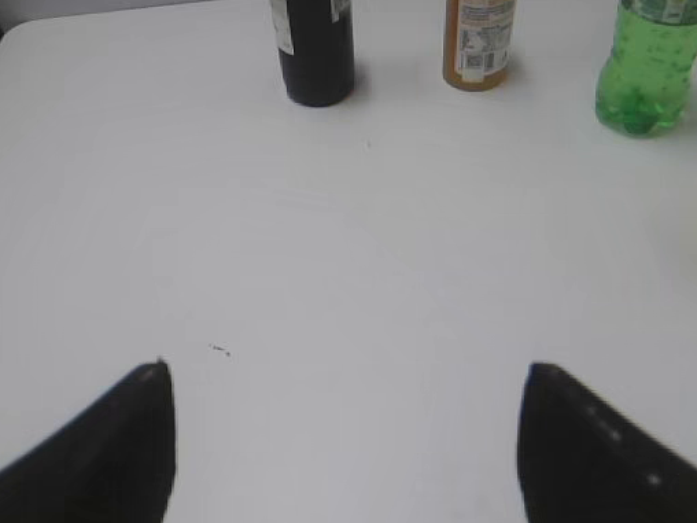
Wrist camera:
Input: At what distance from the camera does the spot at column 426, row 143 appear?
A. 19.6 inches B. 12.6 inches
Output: A.
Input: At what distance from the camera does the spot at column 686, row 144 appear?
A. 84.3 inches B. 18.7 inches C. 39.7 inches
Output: B.
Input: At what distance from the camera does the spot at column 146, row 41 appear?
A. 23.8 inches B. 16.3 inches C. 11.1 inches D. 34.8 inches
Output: A.
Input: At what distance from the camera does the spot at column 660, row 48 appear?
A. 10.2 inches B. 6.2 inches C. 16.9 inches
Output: C.
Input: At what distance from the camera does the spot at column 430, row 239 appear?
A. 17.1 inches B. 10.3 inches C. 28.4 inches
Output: A.
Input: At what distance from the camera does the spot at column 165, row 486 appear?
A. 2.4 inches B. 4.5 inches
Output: B.
